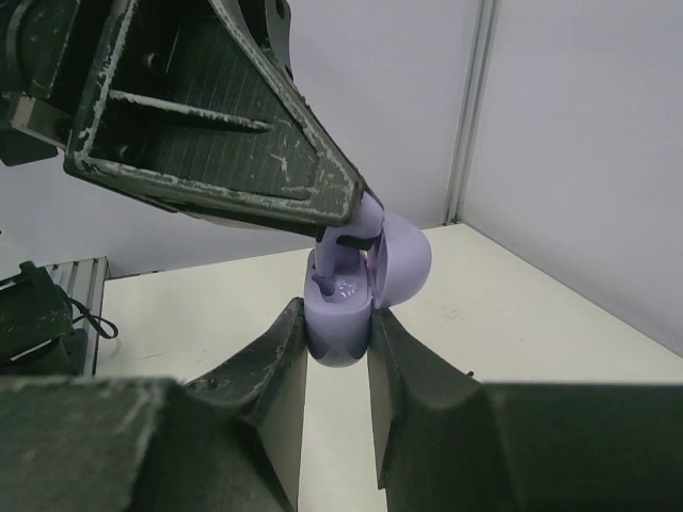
<question>What's the distance to point column 489, row 107 from the camera position?</question>
<answer>82.1 centimetres</answer>
<question>Which is more close to camera, point column 174, row 139 or point column 395, row 454?</question>
<answer>point column 395, row 454</answer>
<question>What's the depth to point column 661, row 372?</question>
<answer>51.4 centimetres</answer>
<question>I'd like to know which is nearer the camera: point column 392, row 431 or point column 399, row 331.</question>
<answer>point column 392, row 431</answer>
<question>What's the straight distance from point column 174, row 139 over to point column 399, row 331?</question>
<answer>8.7 centimetres</answer>
